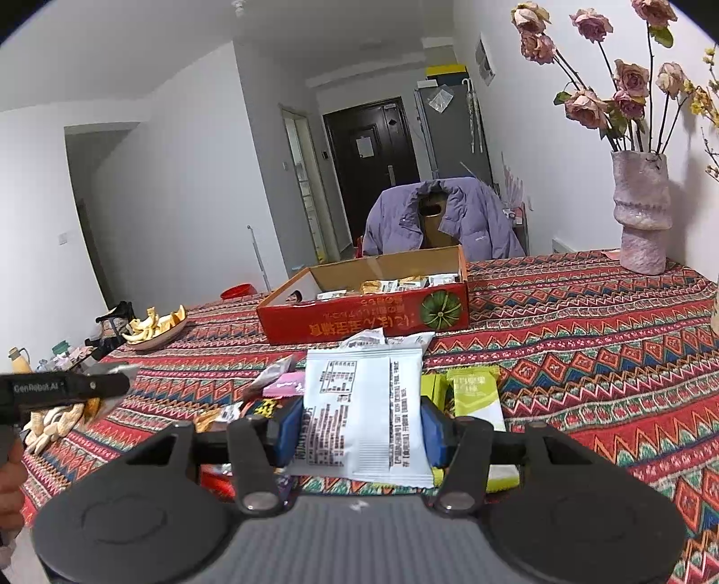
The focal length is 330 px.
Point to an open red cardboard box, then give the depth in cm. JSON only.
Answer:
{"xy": [360, 316], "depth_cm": 47.1}

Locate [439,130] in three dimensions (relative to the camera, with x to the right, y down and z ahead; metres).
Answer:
(0.691, -1.734, 2.564)

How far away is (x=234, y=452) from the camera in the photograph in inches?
2.94

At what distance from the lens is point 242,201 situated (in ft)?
9.036

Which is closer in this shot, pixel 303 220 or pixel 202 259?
pixel 202 259

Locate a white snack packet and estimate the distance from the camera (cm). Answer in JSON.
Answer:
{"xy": [364, 413], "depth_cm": 12.6}

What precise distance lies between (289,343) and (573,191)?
46.43 inches

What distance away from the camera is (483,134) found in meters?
2.492

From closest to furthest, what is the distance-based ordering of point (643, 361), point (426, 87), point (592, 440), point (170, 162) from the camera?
point (592, 440)
point (643, 361)
point (426, 87)
point (170, 162)

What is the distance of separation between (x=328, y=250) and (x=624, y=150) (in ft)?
13.252

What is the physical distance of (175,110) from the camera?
2.414 m

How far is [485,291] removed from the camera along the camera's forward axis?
21.72 inches

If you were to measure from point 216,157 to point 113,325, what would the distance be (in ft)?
5.711

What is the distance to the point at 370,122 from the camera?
411.9 cm

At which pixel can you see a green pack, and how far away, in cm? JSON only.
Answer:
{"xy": [476, 390], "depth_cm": 29.5}

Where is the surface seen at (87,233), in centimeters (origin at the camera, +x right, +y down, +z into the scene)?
(-373.5, -123.2, 326.7)

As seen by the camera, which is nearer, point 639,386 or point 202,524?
point 202,524

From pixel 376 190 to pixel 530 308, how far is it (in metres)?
4.542

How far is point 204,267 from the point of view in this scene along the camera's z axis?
10.268 ft

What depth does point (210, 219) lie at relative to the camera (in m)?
2.880
